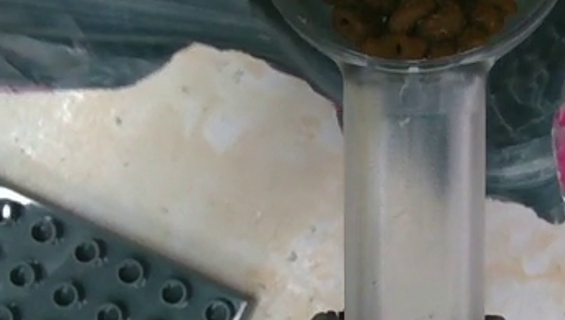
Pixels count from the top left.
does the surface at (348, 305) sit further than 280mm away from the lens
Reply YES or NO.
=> NO
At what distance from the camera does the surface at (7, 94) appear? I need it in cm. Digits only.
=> 28.1
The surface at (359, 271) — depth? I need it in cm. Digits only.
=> 11.7
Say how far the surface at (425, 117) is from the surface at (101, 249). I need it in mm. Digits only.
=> 168
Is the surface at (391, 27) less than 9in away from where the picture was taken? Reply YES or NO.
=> YES
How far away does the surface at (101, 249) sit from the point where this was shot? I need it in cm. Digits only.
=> 25.6
